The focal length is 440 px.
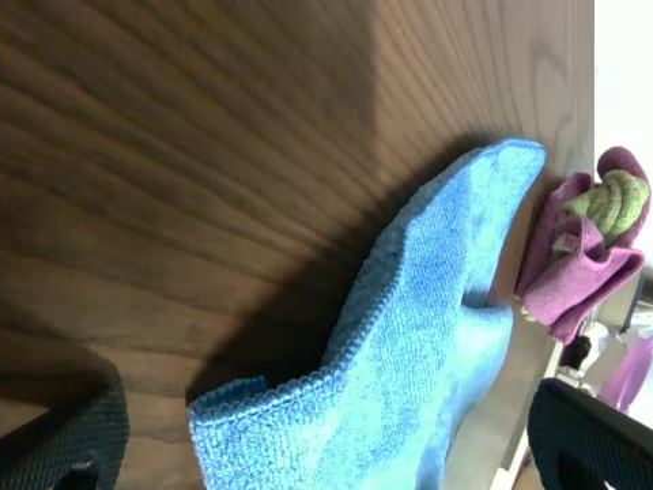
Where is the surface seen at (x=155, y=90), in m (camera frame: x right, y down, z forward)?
(-0.033, -0.030, 0.084)

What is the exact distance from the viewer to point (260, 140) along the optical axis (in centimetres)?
11.0

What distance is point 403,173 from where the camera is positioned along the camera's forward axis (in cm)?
17.6

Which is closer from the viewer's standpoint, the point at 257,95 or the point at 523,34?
the point at 257,95

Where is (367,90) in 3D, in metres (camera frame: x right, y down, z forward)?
(0.013, -0.049, 0.140)

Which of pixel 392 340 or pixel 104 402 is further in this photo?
pixel 392 340

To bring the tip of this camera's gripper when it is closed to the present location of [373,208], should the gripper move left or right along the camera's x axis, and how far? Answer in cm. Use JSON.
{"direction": "right", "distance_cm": 2.0}

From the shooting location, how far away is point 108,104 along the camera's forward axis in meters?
0.078

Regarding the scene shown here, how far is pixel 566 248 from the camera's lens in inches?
14.62

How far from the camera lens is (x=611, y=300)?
1144 millimetres

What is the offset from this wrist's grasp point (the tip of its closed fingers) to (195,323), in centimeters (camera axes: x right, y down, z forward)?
(-3.0, -1.4, 1.5)

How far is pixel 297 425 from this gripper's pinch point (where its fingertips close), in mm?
36

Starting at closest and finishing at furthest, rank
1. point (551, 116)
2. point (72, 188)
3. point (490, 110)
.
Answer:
1. point (72, 188)
2. point (490, 110)
3. point (551, 116)

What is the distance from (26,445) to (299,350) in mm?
93

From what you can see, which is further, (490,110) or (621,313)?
(621,313)

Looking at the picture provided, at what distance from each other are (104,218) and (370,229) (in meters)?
0.103

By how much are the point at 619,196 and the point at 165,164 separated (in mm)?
419

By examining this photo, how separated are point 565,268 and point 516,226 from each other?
0.173ft

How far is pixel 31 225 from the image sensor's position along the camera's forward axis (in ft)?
0.241

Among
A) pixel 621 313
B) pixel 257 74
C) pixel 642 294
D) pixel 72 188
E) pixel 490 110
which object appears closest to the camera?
pixel 72 188

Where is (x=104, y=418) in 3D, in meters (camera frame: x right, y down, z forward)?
(-0.045, 0.035, 0.088)

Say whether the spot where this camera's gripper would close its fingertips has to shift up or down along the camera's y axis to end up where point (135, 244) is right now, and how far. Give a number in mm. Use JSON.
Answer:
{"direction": "up", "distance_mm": 34}

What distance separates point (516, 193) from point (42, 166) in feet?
0.832

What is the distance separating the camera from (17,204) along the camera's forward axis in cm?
7.1

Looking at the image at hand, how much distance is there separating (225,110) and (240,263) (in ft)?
0.129

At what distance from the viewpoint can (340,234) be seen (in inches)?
5.99

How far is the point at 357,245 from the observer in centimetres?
16.3
